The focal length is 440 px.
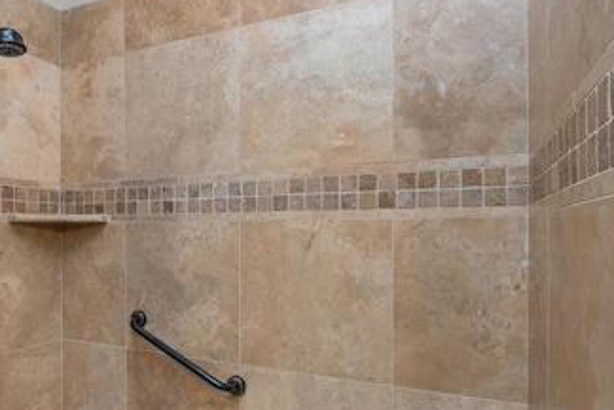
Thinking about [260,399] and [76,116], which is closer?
[260,399]

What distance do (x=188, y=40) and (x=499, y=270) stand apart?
1083 mm

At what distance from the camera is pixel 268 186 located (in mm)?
1265

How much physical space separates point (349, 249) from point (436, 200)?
0.80ft

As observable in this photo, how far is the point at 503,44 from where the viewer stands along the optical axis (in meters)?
1.12

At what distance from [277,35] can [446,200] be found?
2.13ft

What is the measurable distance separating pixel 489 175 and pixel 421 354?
45cm

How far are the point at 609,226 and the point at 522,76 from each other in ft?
2.35

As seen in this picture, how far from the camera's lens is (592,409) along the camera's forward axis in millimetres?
523

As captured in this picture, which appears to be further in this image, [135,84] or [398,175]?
[135,84]

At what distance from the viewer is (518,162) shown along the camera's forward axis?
1096 millimetres

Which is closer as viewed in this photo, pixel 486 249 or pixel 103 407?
pixel 486 249

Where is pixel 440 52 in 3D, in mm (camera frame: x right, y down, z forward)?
(302, -362, 1155)

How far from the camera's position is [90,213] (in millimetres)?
1476

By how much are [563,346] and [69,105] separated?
1.59 m

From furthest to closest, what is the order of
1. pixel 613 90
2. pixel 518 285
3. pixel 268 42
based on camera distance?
1. pixel 268 42
2. pixel 518 285
3. pixel 613 90

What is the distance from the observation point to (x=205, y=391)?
1271 millimetres

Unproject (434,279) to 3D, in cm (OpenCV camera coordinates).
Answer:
(29, 19, 112)

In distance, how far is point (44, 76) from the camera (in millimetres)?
1454

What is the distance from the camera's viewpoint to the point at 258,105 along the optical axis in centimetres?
129

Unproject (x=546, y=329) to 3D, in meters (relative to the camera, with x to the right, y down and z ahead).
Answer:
(0.40, 0.22, 0.83)

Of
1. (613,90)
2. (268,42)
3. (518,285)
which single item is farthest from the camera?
(268,42)

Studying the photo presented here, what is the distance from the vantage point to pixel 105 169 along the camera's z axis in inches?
57.1
